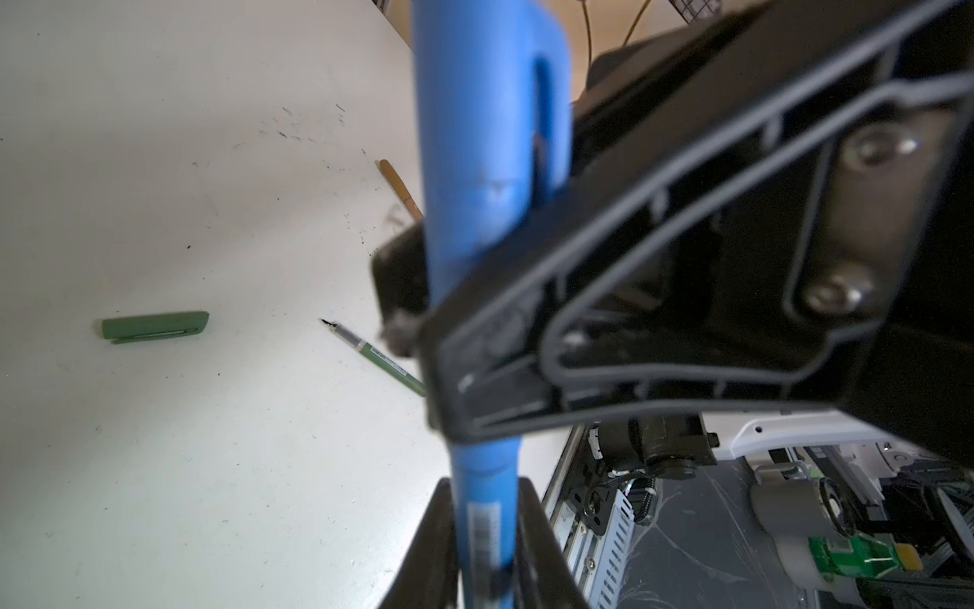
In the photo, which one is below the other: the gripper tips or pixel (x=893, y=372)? the gripper tips
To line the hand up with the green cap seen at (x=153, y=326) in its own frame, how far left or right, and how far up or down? left: 24.2 cm, then down: 3.8 cm
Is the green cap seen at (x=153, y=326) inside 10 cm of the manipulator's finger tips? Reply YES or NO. NO
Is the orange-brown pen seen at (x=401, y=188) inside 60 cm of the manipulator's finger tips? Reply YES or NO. YES
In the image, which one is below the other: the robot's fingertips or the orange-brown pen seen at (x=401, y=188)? the robot's fingertips
